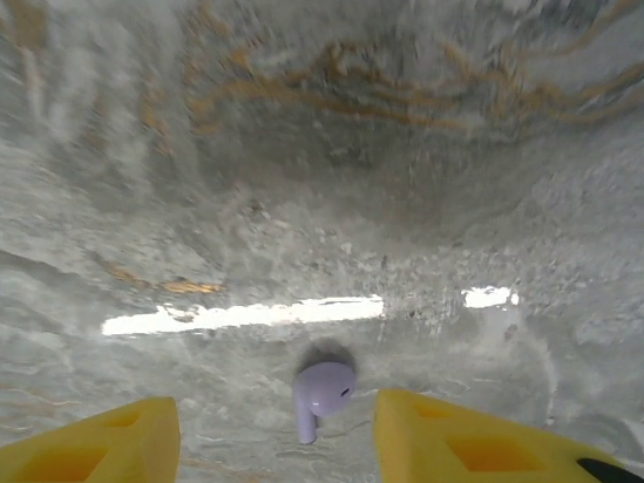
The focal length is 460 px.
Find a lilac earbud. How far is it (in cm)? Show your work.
Position in the image: (324, 386)
Opposite edges: (295, 378), (333, 412)
Apparent size = √((333 − 295)² + (412 − 378)²) = 51 px
True size ≈ 1.4 cm
Distance = focal length × true size ÷ apparent size = 460 × 1.4 ÷ 51 = 12.6 cm
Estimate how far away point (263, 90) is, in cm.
10.8
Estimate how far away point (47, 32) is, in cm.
11.1
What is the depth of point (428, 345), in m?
0.13
